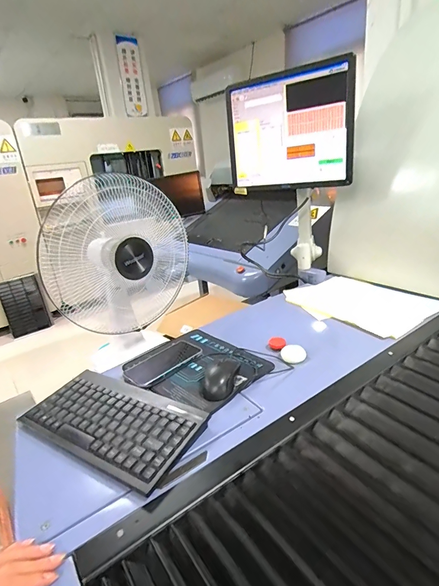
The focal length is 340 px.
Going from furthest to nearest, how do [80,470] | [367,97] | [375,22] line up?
[375,22], [367,97], [80,470]

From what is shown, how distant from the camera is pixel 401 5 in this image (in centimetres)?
153.3

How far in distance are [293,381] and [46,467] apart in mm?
412

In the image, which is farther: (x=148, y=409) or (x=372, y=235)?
(x=372, y=235)

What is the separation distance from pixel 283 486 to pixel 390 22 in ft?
6.644

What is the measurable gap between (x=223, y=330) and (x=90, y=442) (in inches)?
16.48

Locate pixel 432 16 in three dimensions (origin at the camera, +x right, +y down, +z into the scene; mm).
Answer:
(529, -688, 844)

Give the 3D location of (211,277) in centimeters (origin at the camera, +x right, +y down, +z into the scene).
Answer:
(-5.3, -10.1, 223.6)

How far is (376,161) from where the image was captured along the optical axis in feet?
3.223

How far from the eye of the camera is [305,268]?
3.601ft

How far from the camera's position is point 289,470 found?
45.7 cm

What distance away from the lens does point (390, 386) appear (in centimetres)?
59.2

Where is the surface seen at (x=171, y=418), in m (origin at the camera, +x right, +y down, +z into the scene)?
(-0.074, 0.193, 0.523)

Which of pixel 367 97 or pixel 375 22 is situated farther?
pixel 375 22

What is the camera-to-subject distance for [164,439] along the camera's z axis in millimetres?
484

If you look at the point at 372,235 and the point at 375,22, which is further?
the point at 375,22

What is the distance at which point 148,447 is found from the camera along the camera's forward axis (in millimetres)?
474

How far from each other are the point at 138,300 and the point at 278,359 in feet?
1.941

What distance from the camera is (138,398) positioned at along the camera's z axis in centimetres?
57.2

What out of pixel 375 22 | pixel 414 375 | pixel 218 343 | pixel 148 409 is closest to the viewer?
pixel 148 409

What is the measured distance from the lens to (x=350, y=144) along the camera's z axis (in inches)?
35.02

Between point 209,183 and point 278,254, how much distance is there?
1.168 meters

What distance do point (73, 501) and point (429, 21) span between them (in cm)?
125.6
